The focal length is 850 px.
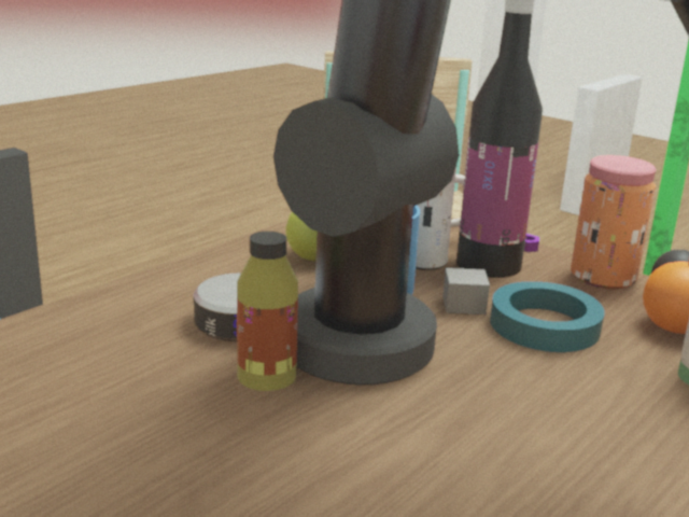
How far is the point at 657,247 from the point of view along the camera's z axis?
8.065 feet

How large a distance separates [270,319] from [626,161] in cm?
46.3

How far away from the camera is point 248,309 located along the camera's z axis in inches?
27.05

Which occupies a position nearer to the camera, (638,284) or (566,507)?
(566,507)

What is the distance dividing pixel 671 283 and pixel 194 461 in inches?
18.94

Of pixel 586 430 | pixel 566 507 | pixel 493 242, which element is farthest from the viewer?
pixel 493 242

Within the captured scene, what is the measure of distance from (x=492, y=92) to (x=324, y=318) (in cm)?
31.7

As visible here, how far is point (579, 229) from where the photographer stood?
36.88 inches

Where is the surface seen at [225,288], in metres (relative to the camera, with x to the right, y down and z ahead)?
(-0.113, 0.028, 0.812)

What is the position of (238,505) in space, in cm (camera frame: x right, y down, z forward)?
(-7.1, 16.7, 57.6)

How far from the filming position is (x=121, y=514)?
0.564 meters

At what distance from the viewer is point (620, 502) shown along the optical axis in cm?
59.5

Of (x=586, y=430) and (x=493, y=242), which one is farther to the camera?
(x=493, y=242)

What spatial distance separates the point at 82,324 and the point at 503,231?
447 millimetres

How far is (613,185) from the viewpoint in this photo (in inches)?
35.11

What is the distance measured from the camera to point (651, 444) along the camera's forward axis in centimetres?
66.2

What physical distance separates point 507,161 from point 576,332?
20.8cm

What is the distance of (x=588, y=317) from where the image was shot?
0.813 metres

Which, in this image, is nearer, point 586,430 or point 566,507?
point 566,507

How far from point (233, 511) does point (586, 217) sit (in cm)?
53.2

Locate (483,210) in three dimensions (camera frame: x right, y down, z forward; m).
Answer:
(0.152, -0.052, 0.924)

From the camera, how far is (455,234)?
107.2 centimetres

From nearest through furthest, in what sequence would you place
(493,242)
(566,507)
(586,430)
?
(566,507), (586,430), (493,242)
